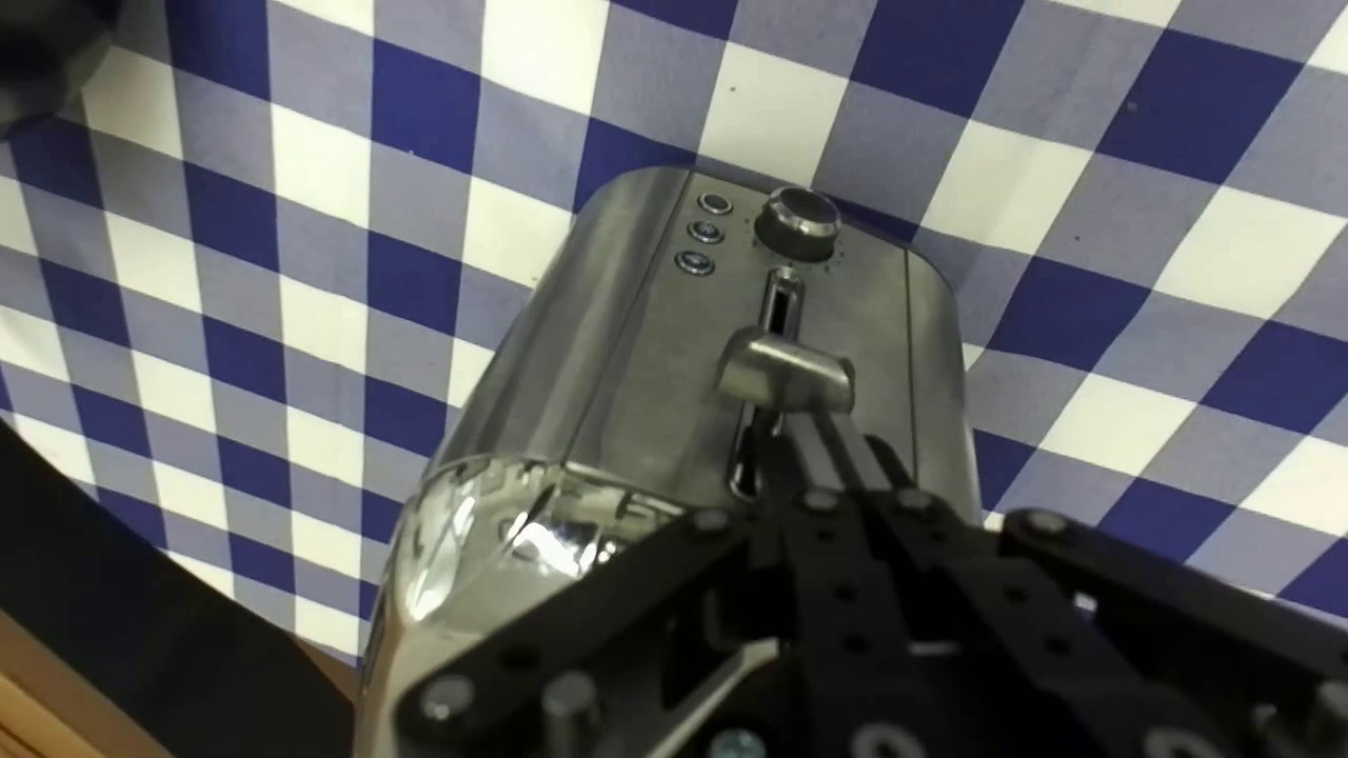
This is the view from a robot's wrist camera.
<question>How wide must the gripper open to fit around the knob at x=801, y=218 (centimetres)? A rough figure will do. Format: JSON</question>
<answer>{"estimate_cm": 3}</answer>
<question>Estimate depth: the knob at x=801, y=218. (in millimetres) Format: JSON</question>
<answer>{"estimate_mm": 247}</answer>
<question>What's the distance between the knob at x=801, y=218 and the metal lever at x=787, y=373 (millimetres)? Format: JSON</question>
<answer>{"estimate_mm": 87}</answer>
